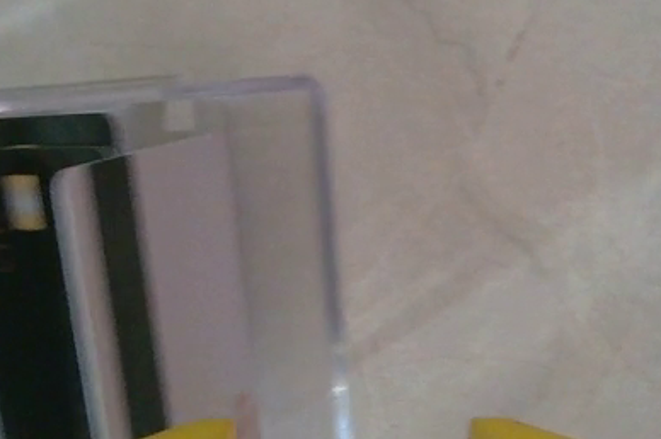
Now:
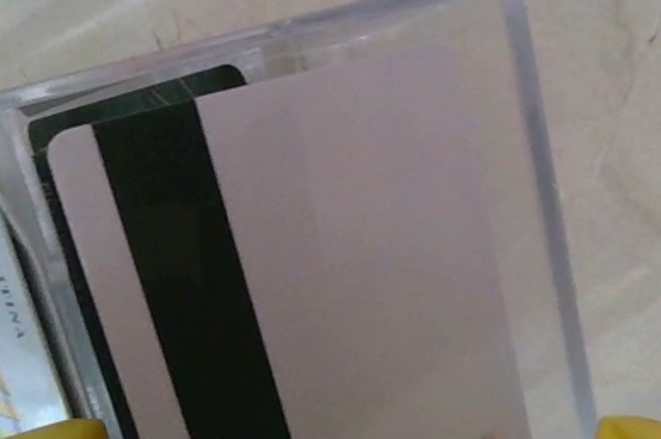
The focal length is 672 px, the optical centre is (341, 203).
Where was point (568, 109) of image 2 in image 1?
[430, 139]
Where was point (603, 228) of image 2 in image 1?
[462, 236]
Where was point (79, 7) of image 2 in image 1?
[19, 57]
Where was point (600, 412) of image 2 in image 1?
[462, 386]
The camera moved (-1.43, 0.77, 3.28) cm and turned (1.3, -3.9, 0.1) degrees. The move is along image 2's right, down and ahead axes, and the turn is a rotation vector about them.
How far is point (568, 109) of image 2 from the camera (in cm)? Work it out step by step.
Same point in image 1: (430, 139)
Lens distortion: small
Corrected for the turn = (430, 139) rotated by (-1.3, 3.9, -0.1) degrees = (477, 154)
Parallax in x = 477 − 568 = -91 px
Pixels from centre = 477 − 341 = 136 px
Depth = (focal length × move right − pixels from centre × move ahead) / parallax = (672 × (-1.43) − 136 × 3.28) / (-91) = (-960.96 − 446.08) / (-91) = -1407.04 / (-91) = 15.5 cm
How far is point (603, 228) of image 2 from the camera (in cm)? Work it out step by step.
Same point in image 1: (462, 236)
Lens distortion: small
Corrected for the turn = (462, 236) rotated by (-1.3, 3.9, -0.1) degrees = (510, 252)
Parallax in x = 510 − 603 = -93 px
Pixels from centre = 510 − 341 = 169 px
Depth = (focal length × move right − pixels from centre × move ahead) / parallax = (672 × (-1.43) − 169 × 3.28) / (-93) = (-960.96 − 554.32) / (-93) = -1515.28 / (-93) = 16.3 cm
